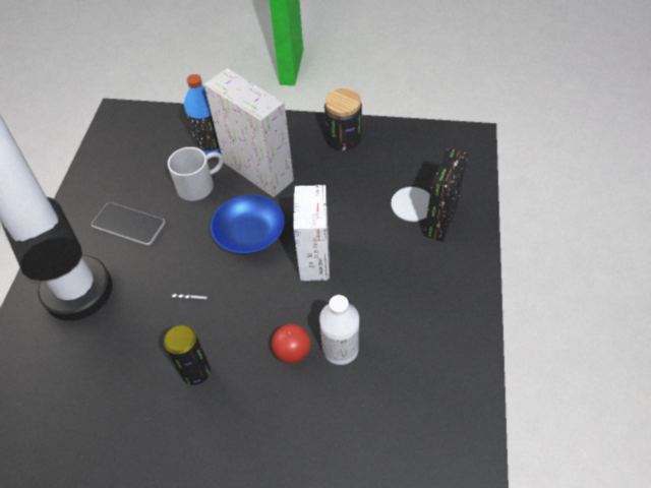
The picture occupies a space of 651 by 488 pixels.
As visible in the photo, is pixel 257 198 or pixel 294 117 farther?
pixel 294 117

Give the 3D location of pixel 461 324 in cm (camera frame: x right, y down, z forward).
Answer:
(25.1, 14.9, 116.7)

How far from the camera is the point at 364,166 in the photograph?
4.604 ft

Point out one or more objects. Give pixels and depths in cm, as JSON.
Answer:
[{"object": "jar", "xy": [343, 119], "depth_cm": 134.9}, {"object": "bowl", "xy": [247, 224], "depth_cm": 131.6}, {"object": "coaster", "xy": [411, 203], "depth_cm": 133.1}, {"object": "phone", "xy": [128, 224], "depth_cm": 132.3}]

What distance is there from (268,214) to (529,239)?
134.7 cm

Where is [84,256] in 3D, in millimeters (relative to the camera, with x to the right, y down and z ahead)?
(-474, 25, 1245)

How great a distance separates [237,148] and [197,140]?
13.1 centimetres

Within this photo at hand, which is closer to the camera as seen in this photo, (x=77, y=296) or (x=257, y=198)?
(x=77, y=296)

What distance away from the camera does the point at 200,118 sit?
53.00 inches

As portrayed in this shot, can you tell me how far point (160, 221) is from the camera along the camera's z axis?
1324mm

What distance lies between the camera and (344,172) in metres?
1.395

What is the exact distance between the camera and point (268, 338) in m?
1.166

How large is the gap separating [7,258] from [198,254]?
4.755 ft

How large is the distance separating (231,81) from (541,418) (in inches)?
55.22

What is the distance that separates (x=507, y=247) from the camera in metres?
2.326

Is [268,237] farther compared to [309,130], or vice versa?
[309,130]

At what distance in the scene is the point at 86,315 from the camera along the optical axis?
1198 mm

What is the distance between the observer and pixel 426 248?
1268 mm
